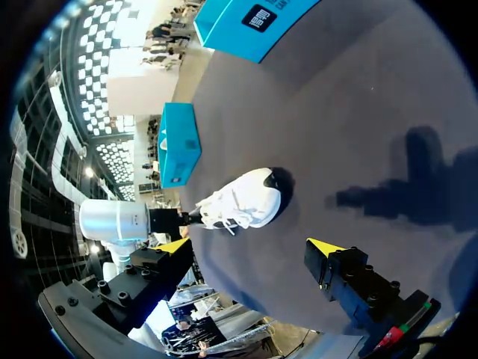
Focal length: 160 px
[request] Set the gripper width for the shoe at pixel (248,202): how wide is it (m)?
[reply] 0.094 m.
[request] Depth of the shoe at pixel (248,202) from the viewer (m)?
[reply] 0.271 m.
